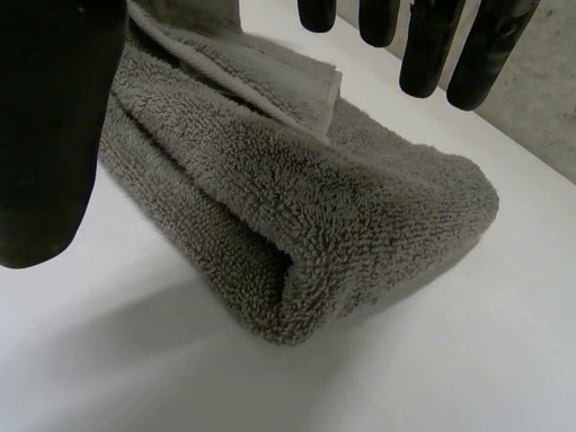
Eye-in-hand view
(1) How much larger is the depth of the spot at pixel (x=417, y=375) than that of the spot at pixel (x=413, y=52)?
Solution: Roughly 58 mm.
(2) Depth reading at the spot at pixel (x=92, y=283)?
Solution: Roughly 167 mm.
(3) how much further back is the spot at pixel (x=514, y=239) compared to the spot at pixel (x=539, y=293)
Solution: Roughly 53 mm.
